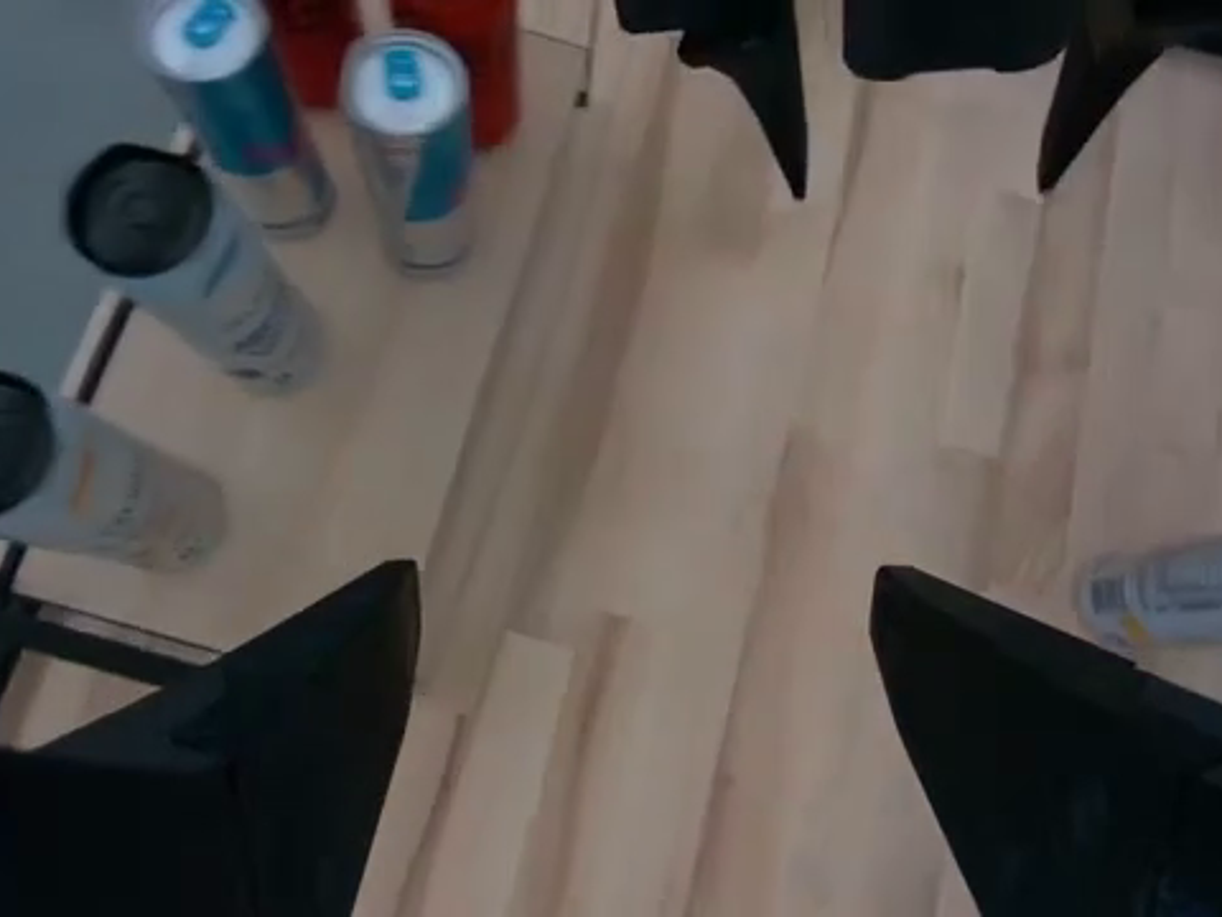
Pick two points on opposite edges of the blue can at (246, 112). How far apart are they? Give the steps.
Real size ≈ 4.6 cm
Endpoints: (196, 132), (291, 95)
Size in pixels = √((291 - 196)² + (132 - 95)²) = 102 px
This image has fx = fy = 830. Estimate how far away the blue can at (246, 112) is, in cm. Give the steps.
Distance from the camera = focal length · real size / size in pixels = 830 · 4.6 / 102 = 37.4 cm
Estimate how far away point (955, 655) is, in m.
0.09
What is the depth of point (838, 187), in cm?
55.8
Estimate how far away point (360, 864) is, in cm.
8.2
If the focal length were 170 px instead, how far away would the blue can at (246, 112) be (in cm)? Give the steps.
Distance from the camera = focal length · real size / size in pixels = 170 · 4.6 / 102 = 7.7 cm
